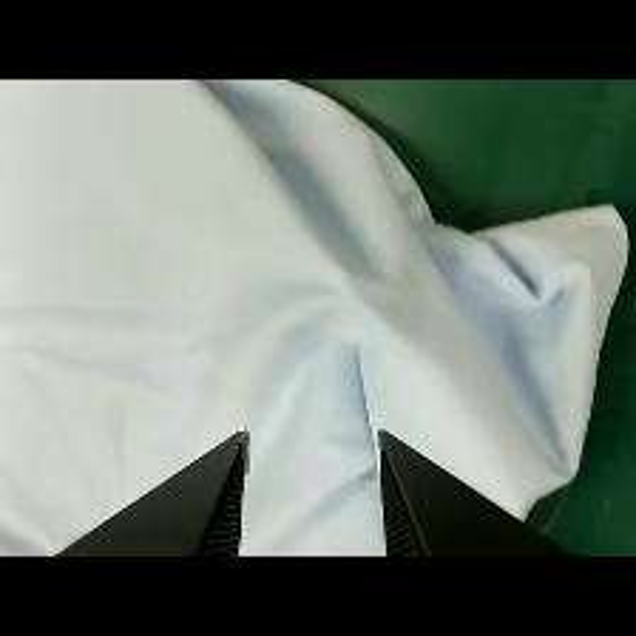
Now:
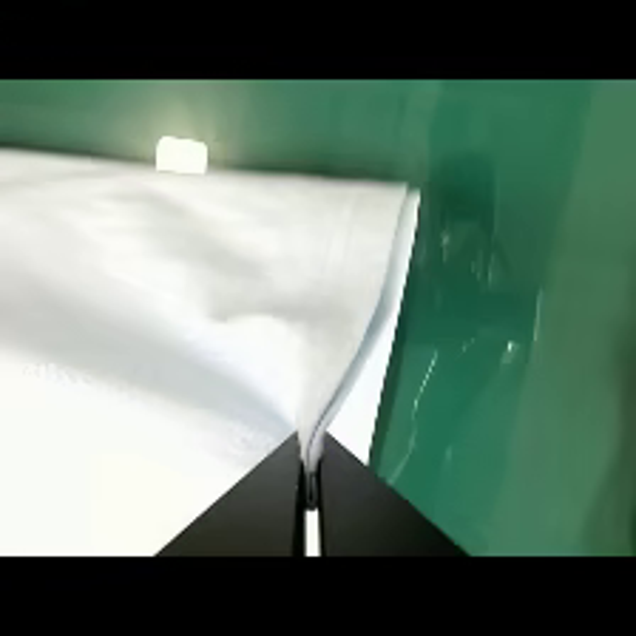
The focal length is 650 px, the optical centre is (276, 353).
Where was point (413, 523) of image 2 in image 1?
on the gripper
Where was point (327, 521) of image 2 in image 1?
on the gripper
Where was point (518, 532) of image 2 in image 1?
out of view
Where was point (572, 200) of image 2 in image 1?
out of view
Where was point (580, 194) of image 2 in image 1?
out of view
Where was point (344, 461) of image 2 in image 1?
on the gripper
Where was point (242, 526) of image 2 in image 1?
on the gripper
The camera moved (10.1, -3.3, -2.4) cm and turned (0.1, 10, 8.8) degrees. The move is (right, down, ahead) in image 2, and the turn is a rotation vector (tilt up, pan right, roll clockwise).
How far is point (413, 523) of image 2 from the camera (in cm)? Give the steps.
In image 1: it moves with the camera, so can't triangulate
Estimated depth ~ 11.8 cm
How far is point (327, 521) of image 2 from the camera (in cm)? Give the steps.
In image 1: it moves with the camera, so can't triangulate
Estimated depth ~ 12.7 cm
